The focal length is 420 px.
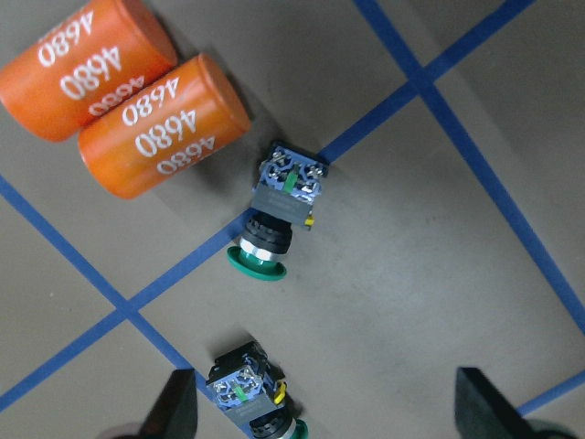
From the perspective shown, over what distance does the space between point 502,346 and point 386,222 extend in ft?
0.400

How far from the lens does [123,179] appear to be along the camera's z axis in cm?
21.8

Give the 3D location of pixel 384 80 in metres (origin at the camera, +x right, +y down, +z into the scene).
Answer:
(0.049, -0.078, 0.237)

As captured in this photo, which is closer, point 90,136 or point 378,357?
point 90,136

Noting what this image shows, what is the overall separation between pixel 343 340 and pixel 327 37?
19.2cm

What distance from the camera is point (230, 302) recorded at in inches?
11.12

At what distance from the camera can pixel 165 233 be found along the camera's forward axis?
0.268 metres

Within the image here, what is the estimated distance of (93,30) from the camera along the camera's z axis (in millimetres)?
190

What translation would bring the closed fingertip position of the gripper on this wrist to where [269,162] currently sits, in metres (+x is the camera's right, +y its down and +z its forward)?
(-0.027, -0.089, 0.069)

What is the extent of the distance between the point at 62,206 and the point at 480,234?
0.260 m

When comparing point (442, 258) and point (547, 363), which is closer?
point (442, 258)

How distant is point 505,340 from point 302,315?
139mm

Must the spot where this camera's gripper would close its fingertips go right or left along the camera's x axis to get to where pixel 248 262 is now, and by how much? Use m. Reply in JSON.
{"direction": "left", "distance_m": 0.040}

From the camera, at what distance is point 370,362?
0.292 meters

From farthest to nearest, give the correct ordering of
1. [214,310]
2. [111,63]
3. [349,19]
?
[214,310] > [349,19] > [111,63]

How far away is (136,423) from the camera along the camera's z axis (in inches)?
12.44

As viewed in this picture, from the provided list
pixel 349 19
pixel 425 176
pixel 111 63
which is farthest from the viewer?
pixel 425 176

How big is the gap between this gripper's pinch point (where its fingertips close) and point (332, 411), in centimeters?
16.8

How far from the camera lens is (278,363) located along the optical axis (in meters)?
0.296

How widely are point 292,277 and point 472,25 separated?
17.9 centimetres

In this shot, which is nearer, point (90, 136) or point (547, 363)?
point (90, 136)

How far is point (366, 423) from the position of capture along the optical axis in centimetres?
30.9

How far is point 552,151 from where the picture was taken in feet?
0.809

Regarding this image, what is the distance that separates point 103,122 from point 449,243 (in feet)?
0.687

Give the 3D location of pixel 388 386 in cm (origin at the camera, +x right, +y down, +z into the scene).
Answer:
(6.5, 11.8, 29.8)

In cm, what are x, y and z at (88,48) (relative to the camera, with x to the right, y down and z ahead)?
(-9.5, -7.8, 19.3)

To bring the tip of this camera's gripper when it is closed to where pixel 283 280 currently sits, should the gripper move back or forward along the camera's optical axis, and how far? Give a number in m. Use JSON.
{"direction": "forward", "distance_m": 0.116}
